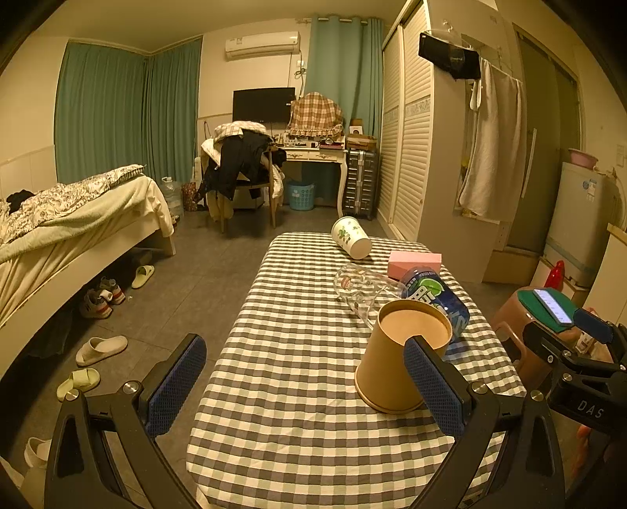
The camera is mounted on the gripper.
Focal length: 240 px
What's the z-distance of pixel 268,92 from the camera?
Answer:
85.2 in
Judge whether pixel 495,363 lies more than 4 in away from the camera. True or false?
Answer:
True
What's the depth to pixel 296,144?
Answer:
84.0 in
